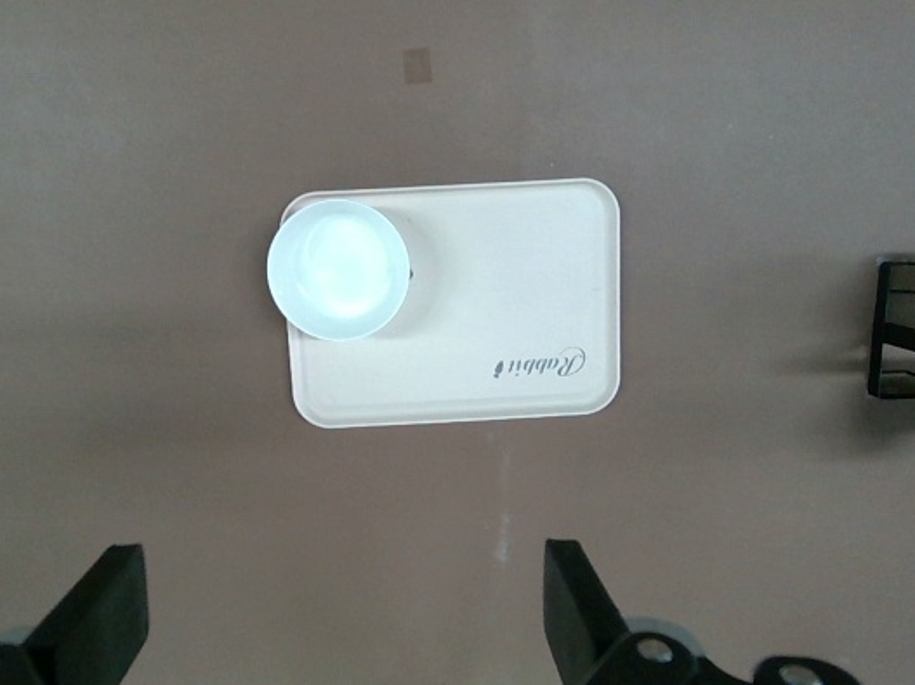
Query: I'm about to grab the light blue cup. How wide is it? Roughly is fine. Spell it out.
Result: twelve centimetres
